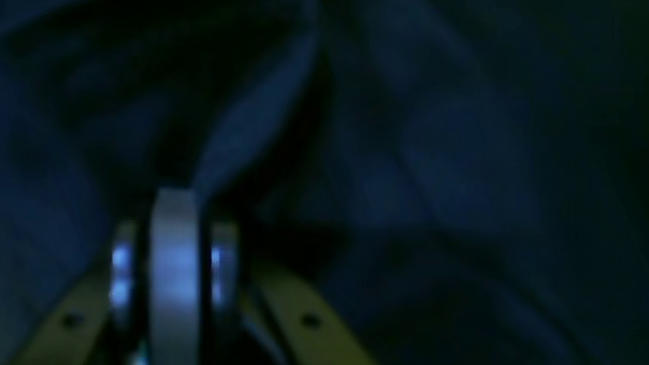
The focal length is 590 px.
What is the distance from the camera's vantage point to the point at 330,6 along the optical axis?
0.151 meters

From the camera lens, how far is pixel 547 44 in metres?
0.158

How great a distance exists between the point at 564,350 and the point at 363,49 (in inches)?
3.50

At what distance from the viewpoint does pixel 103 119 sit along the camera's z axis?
14.6 centimetres

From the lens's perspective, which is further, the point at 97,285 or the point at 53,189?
the point at 53,189

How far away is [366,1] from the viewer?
5.99 inches

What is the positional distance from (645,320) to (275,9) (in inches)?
4.60

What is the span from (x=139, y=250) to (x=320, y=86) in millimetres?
70

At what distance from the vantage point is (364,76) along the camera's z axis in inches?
5.96

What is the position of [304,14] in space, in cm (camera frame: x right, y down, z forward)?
(-0.6, -3.9, 14.7)

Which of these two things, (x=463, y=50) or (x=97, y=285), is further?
(x=463, y=50)

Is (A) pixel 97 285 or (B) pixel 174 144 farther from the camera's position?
(B) pixel 174 144

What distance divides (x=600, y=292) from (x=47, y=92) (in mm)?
146

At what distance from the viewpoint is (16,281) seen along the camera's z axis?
0.149 metres

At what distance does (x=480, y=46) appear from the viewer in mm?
155

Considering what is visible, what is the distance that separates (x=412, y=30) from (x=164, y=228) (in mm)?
85

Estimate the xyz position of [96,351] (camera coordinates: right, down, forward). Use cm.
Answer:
(-3.1, 2.3, 7.5)

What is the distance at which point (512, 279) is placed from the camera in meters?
0.156

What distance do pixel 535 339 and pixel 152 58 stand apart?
118mm

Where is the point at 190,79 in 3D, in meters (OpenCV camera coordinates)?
(-0.033, -0.025, 0.146)

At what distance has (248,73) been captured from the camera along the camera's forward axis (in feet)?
0.477
